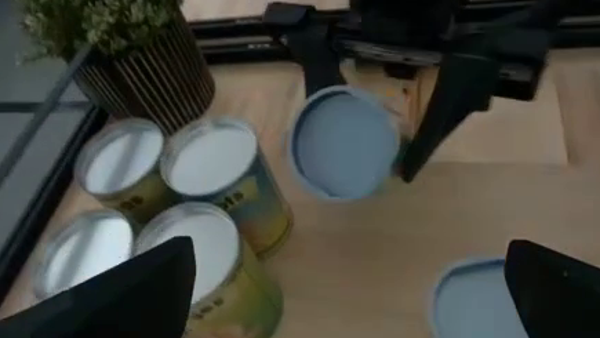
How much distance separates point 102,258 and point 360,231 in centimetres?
18.5

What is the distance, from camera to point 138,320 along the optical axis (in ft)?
0.258

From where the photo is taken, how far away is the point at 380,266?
329mm

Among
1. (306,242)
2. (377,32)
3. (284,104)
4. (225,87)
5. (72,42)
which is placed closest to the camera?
(377,32)

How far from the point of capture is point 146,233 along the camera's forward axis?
0.901 ft

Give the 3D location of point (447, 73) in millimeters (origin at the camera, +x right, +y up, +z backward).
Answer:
(85, 55, -255)

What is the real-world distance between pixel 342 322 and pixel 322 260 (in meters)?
0.052

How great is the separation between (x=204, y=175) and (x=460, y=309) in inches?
6.82

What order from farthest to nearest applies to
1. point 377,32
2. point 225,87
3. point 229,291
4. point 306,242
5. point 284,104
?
point 225,87 → point 284,104 → point 306,242 → point 377,32 → point 229,291

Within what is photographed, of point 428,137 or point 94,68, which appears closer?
point 428,137

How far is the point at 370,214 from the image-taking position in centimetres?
35.8

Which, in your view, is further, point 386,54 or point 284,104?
point 284,104

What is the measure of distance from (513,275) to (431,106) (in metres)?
0.173

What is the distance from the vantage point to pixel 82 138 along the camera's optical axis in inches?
21.72

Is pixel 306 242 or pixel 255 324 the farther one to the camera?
pixel 306 242

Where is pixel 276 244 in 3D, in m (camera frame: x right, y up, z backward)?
(-0.018, -0.060, -0.353)

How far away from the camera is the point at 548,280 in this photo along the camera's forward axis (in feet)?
0.291

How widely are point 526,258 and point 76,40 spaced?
44.7 centimetres

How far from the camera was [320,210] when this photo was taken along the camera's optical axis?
1.222 ft

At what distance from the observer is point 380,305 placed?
12.28 inches

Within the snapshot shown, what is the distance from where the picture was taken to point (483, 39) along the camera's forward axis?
0.820ft

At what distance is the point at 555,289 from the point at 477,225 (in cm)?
25.7

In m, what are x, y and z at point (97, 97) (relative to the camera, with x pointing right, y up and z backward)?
(-0.221, 0.078, -0.501)
